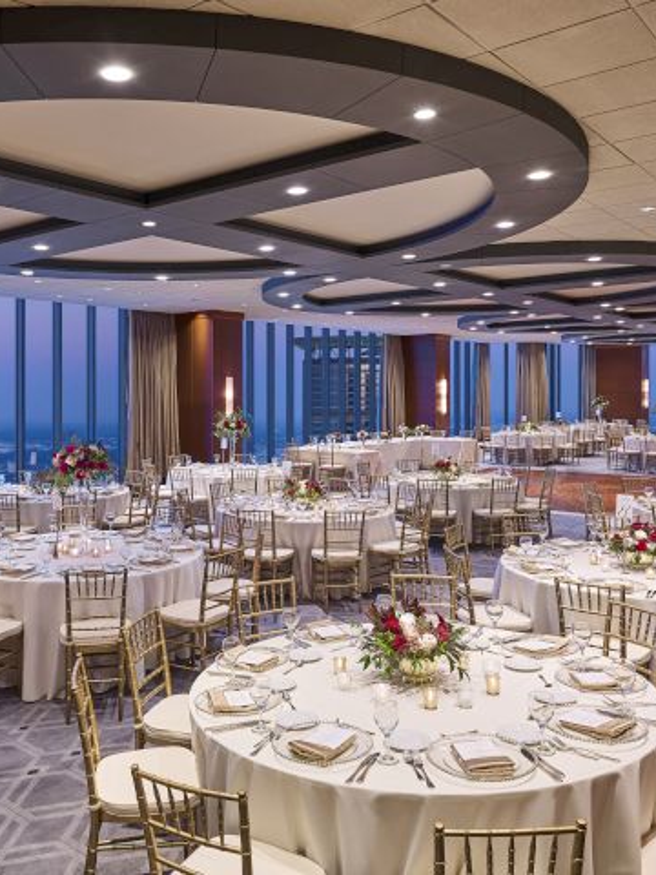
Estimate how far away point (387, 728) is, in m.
2.812
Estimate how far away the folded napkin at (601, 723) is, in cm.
285.2
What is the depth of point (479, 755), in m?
2.562
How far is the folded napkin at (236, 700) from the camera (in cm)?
313.3
